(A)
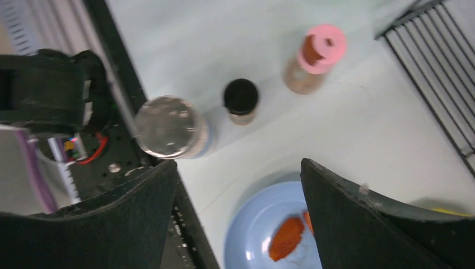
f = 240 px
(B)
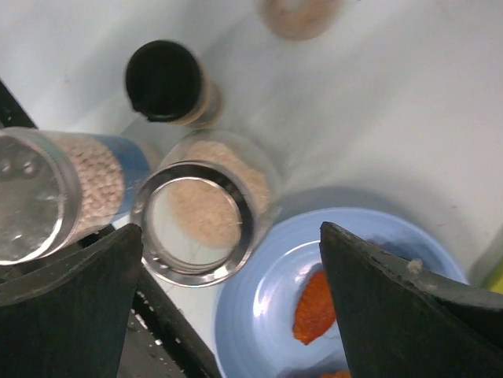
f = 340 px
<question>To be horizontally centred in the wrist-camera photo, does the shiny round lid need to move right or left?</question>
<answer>Right</answer>
